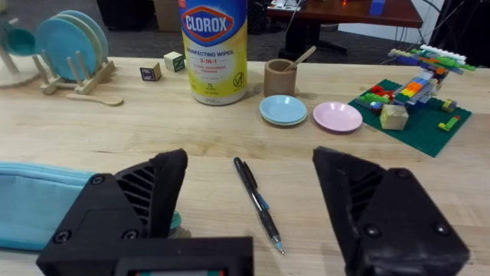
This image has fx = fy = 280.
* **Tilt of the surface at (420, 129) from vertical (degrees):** 90°
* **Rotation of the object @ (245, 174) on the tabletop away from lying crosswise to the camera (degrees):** 69°
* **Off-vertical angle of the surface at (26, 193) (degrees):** 23°
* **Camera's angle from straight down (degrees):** 49°
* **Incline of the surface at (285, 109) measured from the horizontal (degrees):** 4°
